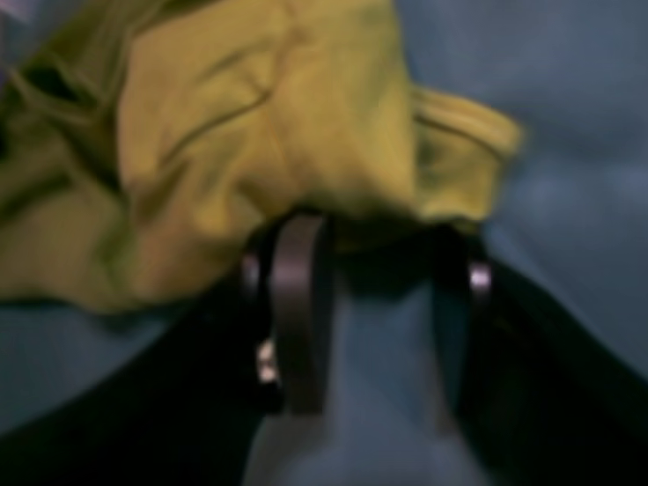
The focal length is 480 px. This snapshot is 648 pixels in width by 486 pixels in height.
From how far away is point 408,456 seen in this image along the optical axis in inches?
4.37

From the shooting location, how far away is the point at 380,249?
0.415 ft

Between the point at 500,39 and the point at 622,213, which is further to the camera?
the point at 500,39

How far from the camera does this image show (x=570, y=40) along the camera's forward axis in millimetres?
99

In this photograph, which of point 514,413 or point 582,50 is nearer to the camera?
point 514,413

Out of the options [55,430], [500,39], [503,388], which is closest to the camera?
[55,430]

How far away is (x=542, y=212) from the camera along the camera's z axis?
0.10 meters

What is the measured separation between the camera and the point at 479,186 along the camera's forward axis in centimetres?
9.8

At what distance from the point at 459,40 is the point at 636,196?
0.06 meters

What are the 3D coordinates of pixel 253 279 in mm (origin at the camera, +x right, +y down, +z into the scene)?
(-12, 7, 88)

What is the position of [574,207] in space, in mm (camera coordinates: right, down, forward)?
(51, -7, 93)

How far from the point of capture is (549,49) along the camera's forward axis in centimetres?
10.3

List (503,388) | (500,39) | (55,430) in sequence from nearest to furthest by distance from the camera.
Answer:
(55,430) < (503,388) < (500,39)

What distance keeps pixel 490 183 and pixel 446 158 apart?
0.035 ft

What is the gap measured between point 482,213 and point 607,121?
0.03 meters

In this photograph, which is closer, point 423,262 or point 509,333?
point 509,333

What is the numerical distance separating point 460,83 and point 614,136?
1.61 inches

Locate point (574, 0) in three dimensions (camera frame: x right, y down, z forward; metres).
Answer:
(0.055, -0.053, 0.101)

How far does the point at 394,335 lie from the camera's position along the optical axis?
11.9 cm

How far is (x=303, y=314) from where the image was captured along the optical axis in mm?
88

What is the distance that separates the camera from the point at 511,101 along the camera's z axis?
0.11 m
